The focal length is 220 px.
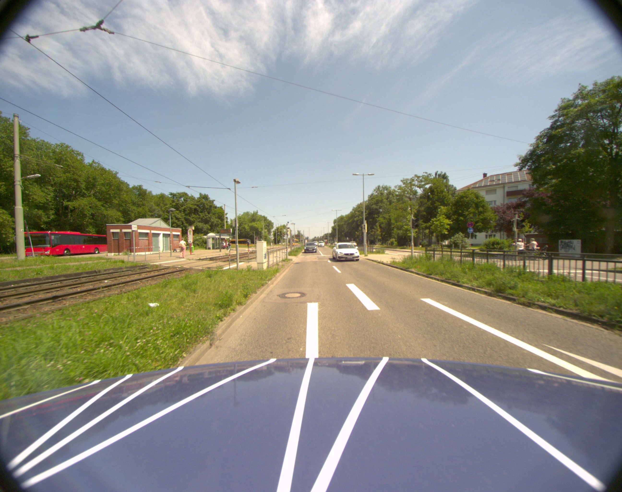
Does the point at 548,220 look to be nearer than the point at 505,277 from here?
No

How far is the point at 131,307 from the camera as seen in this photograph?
4.42 metres

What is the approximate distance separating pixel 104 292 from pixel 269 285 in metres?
5.37

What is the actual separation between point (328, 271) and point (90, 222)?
207 feet

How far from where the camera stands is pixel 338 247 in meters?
18.4

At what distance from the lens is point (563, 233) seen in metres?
19.0

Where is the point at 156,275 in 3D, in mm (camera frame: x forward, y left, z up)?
(11359, 8095, -1383)

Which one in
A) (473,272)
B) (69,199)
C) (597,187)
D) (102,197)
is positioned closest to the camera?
(473,272)

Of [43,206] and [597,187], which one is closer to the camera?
[597,187]

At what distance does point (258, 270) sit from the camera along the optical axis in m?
12.2

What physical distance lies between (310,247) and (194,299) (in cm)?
2613

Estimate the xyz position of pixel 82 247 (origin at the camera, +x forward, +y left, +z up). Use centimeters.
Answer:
(3014, 3174, 20)

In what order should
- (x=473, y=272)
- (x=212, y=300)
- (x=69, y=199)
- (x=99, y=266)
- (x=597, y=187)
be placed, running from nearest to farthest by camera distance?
(x=212, y=300)
(x=473, y=272)
(x=99, y=266)
(x=597, y=187)
(x=69, y=199)

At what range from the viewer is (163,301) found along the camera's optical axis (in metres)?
5.04

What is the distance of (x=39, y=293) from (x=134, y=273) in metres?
5.46

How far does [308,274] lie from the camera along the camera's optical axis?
33.3 feet

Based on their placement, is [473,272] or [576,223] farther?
[576,223]

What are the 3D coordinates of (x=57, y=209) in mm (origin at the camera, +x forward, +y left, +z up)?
(48748, 56853, 8713)

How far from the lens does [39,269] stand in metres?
10.2

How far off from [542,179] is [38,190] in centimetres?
6403

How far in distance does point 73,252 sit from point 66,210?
36083 millimetres

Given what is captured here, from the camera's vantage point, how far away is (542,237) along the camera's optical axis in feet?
80.9

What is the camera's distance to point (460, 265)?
9967 mm
